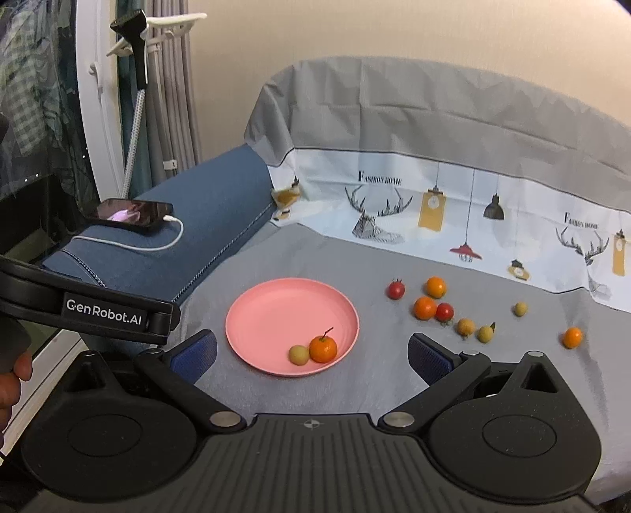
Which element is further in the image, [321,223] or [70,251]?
[321,223]

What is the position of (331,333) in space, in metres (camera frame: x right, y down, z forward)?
(0.027, 0.102, 0.436)

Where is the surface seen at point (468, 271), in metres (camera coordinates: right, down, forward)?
(0.333, 0.014, 0.571)

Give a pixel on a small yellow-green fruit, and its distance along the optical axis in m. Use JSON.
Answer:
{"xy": [299, 354], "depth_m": 0.388}

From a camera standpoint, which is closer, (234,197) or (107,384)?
(107,384)

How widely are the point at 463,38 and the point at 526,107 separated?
0.289 m

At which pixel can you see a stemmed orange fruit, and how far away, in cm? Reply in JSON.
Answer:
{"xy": [323, 348], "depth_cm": 38.7}

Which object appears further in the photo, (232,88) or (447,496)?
(232,88)

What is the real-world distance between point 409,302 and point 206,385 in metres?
0.363

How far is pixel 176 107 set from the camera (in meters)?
0.910

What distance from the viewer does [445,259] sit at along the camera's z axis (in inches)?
23.98

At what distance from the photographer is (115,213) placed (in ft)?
1.339

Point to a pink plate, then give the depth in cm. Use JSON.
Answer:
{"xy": [276, 312], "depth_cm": 47.4}

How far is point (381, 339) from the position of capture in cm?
43.8

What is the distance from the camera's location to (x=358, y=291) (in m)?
0.535

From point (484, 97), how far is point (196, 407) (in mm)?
845

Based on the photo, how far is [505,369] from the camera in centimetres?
7.7

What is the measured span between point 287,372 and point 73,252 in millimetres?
364

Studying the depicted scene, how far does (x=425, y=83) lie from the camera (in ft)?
2.023

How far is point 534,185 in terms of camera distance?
0.598 m
